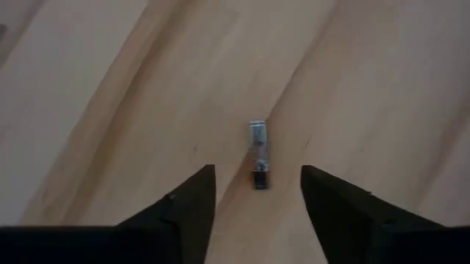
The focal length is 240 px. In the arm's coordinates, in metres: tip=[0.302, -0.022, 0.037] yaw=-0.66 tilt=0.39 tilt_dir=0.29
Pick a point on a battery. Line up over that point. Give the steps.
Battery: at (258, 155)
Where the gripper would land: (238, 162)
Error right in the picture ~ 0.013 m
Error up in the picture ~ 0.004 m
Picture right, in the arm's axes = (cos(yaw), sin(yaw)) = (cos(-0.66), sin(-0.66)) = (0.790, -0.613)
Picture up, in the arm's axes = (-sin(yaw), cos(yaw)) = (0.613, 0.790)
Move = error right * picture right + error up * picture up = 0.013 * (0.790, -0.613) + 0.004 * (0.613, 0.790) = (0.013, -0.005) m
New position = tip + move = (0.302, -0.022) + (0.013, -0.005) = (0.315, -0.027) m
Length of the move = sqrt(0.013**2 + (-0.005)**2) = 0.014 m
Lined up to begin with (within 0.02 m)? 0.014 < 0.02, so yes
